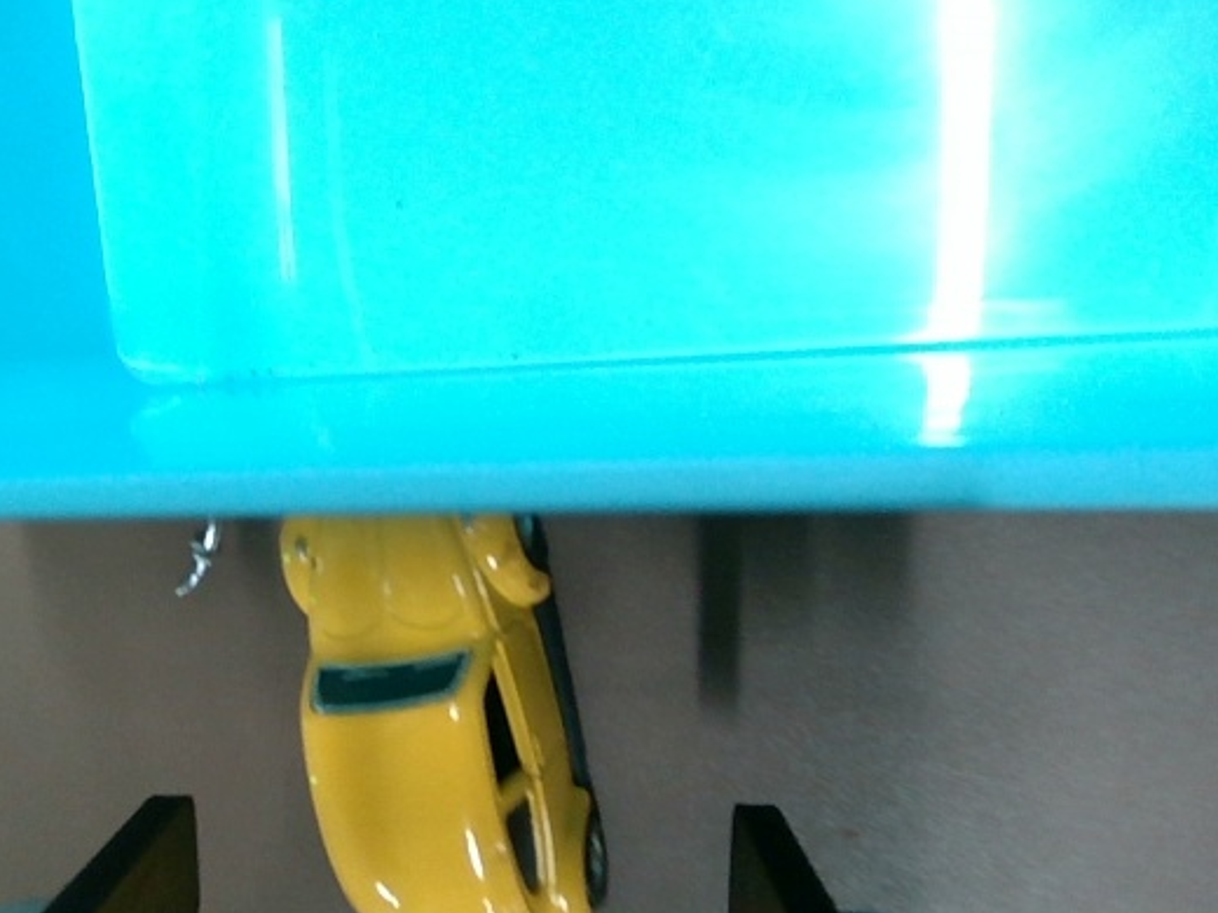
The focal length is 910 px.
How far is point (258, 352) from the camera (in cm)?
18.5
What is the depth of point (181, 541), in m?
0.20
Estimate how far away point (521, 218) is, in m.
0.17
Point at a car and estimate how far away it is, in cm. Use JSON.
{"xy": [460, 827], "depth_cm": 15.3}
